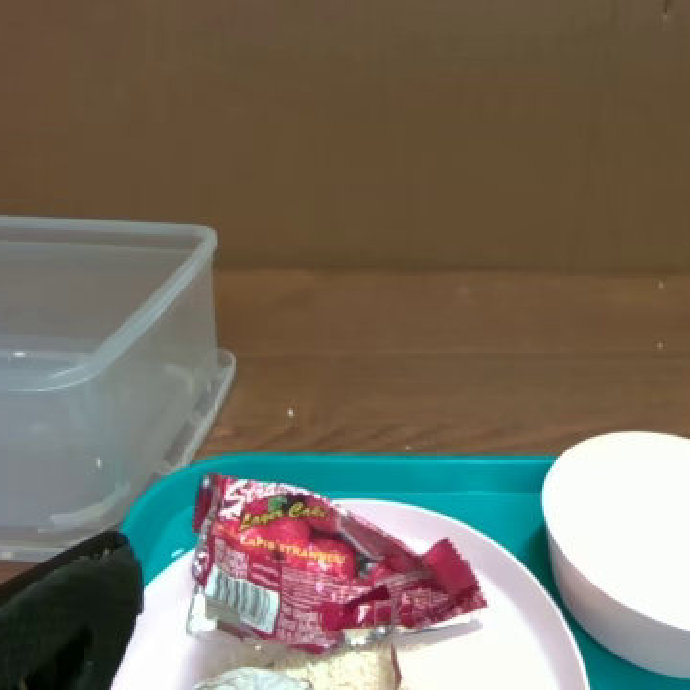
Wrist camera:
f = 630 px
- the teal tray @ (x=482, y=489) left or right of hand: right
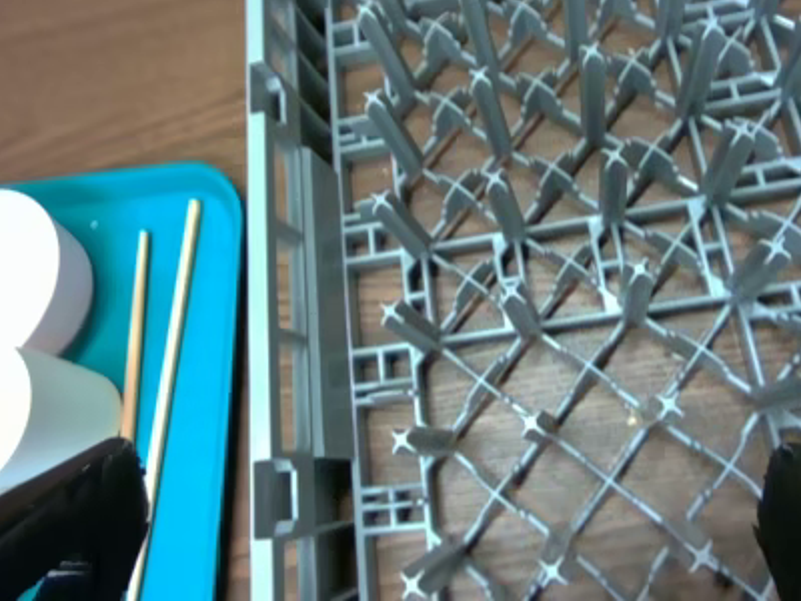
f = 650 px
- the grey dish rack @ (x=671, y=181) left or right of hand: right
